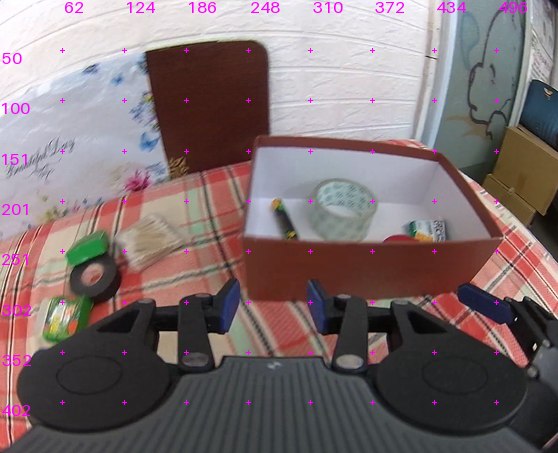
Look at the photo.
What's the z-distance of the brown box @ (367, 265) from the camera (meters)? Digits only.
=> 0.212
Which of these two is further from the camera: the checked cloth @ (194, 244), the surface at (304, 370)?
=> checked cloth @ (194, 244)
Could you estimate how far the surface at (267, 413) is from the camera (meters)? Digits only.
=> 0.043
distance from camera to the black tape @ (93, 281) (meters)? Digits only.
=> 0.258
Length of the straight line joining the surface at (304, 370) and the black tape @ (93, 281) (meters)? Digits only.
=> 0.304
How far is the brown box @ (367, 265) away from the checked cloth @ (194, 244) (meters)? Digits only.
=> 0.215
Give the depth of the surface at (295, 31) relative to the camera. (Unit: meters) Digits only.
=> 0.380
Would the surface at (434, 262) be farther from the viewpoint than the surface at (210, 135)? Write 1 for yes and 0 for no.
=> 0
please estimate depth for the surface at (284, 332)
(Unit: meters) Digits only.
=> 0.240
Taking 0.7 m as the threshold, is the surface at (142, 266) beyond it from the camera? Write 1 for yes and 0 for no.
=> 0
